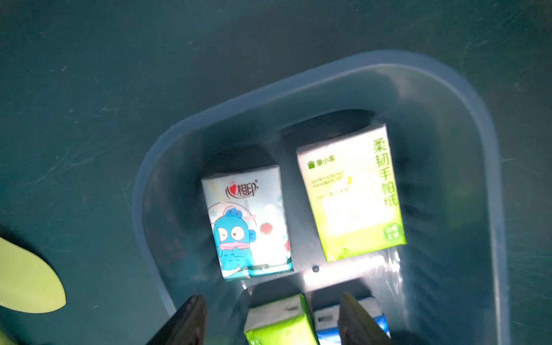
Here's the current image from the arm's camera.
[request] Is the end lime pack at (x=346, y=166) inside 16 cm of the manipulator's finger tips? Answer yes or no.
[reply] Yes.
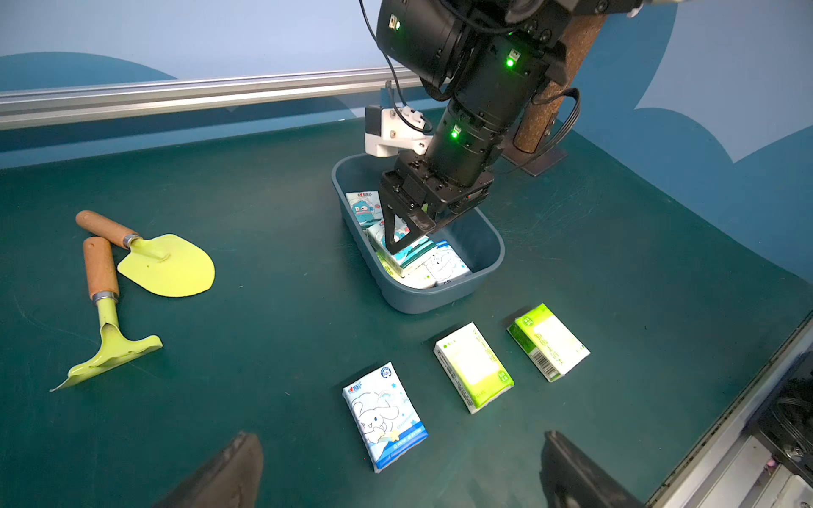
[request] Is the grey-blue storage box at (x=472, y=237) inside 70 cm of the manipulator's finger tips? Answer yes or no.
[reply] Yes.
